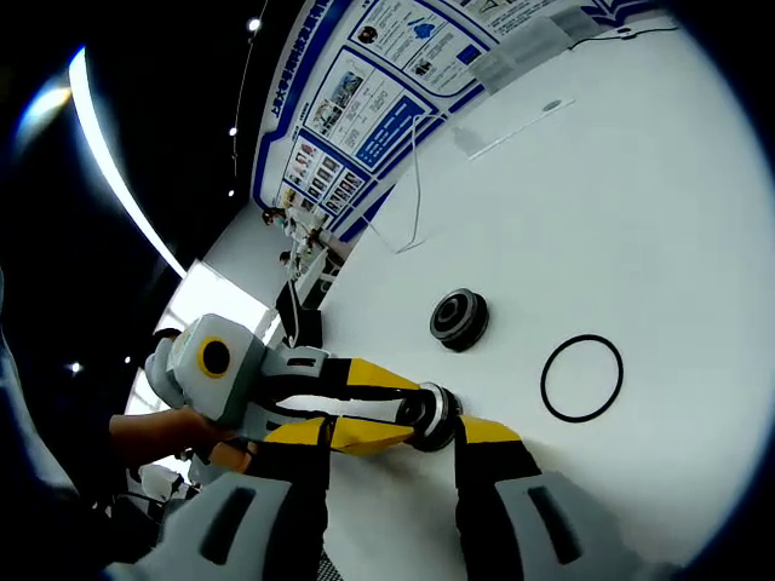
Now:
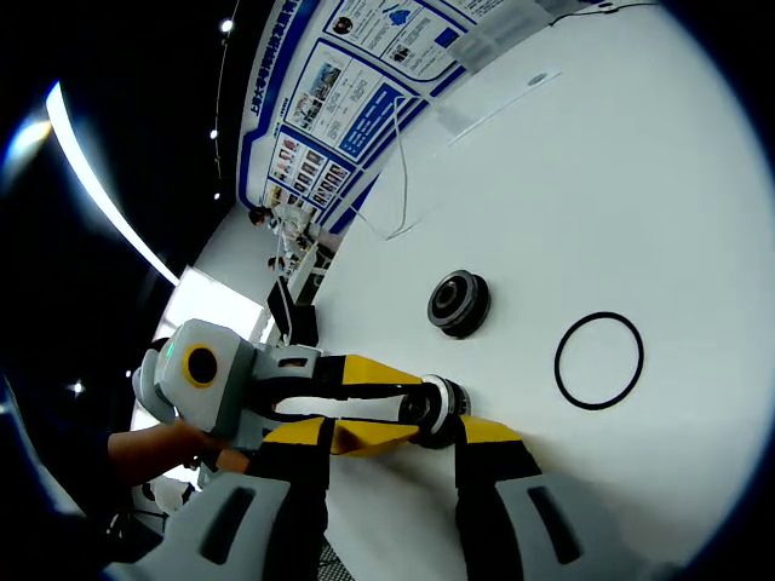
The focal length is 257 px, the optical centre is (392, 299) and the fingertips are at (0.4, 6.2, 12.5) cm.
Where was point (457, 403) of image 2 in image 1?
[451, 410]
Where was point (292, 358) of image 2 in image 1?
[301, 358]
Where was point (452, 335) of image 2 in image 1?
[450, 348]
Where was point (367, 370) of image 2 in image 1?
[370, 374]
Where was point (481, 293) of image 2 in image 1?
[480, 311]
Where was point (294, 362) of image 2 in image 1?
[303, 362]
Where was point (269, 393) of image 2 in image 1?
[276, 389]
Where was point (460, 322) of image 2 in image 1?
[458, 336]
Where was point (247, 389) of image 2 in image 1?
[255, 383]
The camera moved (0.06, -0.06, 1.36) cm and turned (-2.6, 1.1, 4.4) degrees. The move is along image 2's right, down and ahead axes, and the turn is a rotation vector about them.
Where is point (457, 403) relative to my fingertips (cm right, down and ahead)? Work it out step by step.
Same point in image 1: (451, 410)
Lens distortion: small
Corrected for the turn = (451, 410) rotated by (2.6, -1.1, -4.4) degrees = (453, 391)
Parallax in y = 391 - 403 = -12 px
Pixels from centre = 391 - 299 = 92 px
Depth = (focal length · move down - pixels from centre · move ahead) / parallax = (257 · (-0.06) - 92 · 1.36) / (-12) = (-15.42 - 125.12) / (-12) = -140.54 / (-12) = 11.7 cm
Right of the camera ≈ 3.2 cm
Down from the camera ≈ 5.2 cm
Offset = (right, down, depth) - fingertips = (3.2, 5.2, 11.7) - (0.4, 6.2, 12.5) = (2.8, -1.0, -0.8) cm
If I closed now, would that point be between the fingertips? maybe
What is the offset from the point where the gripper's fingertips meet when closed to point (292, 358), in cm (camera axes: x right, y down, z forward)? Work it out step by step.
Same point in image 1: (301, 358)
Lens distortion: small
Corrected for the turn = (301, 358) rotated by (2.6, -1.1, -4.4) degrees = (301, 353)
Parallax in x = 301 - 292 = 9 px, too small to triangulate
Depth by eye ≈ 16.1 cm
Right of the camera ≈ -6.8 cm
Down from the camera ≈ 4.0 cm
Offset = (right, down, depth) - fingertips = (-6.8, 4.0, 16.1) - (0.4, 6.2, 12.5) = (-7.2, -2.2, 3.6) cm
If I closed now, would that point be between the fingertips? no
